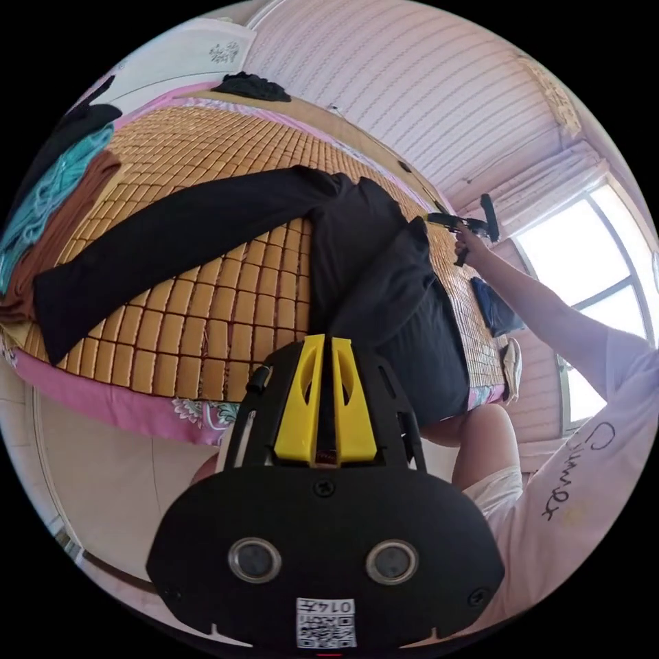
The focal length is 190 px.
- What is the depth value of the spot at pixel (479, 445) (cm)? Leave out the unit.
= 41.4
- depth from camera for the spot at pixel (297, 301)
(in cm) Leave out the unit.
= 25.3
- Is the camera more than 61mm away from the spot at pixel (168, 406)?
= Yep.
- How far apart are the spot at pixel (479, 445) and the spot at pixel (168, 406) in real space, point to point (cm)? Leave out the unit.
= 70.3
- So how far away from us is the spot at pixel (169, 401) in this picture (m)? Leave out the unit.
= 0.145
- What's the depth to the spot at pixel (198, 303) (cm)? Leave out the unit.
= 18.2
